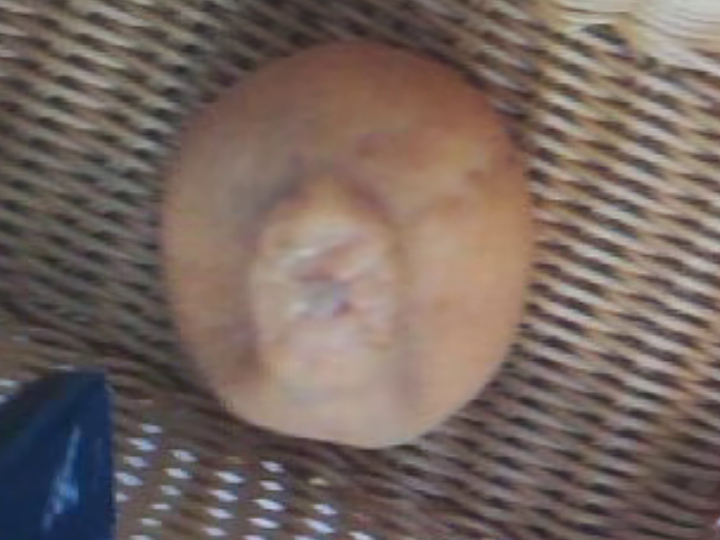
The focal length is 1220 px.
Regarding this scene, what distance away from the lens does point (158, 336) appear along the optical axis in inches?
12.33

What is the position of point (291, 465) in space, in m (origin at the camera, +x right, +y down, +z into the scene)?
(-0.016, 0.047, 0.312)

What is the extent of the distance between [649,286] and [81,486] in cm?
20.0

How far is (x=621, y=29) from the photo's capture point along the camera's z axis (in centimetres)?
26.7

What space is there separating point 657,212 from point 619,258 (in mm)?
14

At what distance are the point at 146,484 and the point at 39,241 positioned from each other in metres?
0.06

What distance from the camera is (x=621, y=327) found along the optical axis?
0.979 ft

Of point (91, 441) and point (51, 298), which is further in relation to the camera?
point (51, 298)

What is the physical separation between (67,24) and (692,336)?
165 mm

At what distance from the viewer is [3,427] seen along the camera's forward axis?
0.366 ft

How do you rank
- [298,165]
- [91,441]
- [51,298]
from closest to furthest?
1. [91,441]
2. [298,165]
3. [51,298]

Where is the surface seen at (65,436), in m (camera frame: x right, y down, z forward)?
(-0.025, 0.014, 0.115)

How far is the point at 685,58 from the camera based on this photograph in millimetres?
267

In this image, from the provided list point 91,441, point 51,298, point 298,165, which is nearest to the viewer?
point 91,441

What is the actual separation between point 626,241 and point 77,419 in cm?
19.8

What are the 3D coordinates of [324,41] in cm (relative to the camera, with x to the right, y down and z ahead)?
(-0.8, -5.3, 29.1)

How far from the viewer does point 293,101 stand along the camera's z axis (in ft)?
0.80

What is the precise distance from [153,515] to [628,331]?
117 mm

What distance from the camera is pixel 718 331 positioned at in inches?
11.61

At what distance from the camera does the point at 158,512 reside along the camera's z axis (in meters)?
0.29

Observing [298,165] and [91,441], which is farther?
[298,165]

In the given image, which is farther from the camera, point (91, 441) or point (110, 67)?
point (110, 67)

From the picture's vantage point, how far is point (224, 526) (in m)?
0.30
